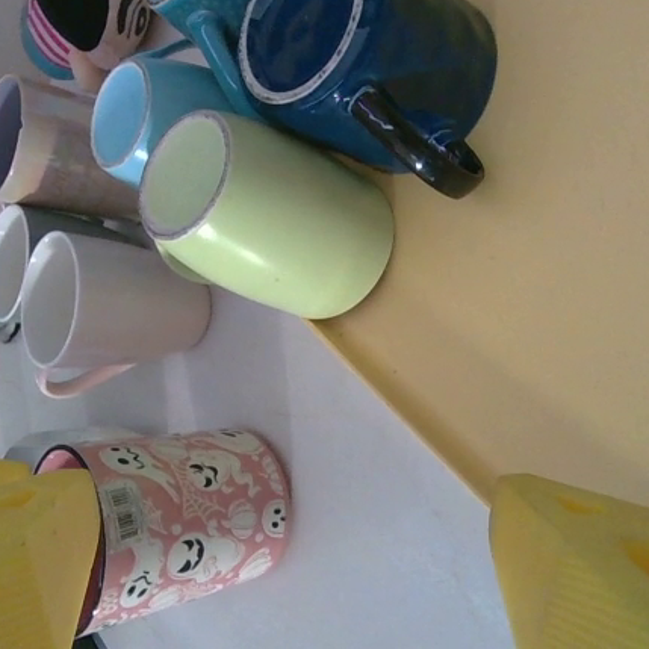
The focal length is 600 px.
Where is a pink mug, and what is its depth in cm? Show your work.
Location: (192, 504)
Endpoints: (152, 438), (193, 598)
Size in the image = sqrt((193 - 152)**2 + (598 - 438)**2) = 165 px
Actual size ~ 8.1 cm
Depth = focal length * actual size / size in the image = 600 * 8.1 / 165 = 29.5 cm
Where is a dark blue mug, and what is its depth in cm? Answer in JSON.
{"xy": [368, 58], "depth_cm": 22.3}
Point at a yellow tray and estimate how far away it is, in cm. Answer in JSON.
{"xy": [566, 324], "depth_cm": 23.5}
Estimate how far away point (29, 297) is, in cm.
37.3
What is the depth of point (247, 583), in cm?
35.5
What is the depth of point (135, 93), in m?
0.30
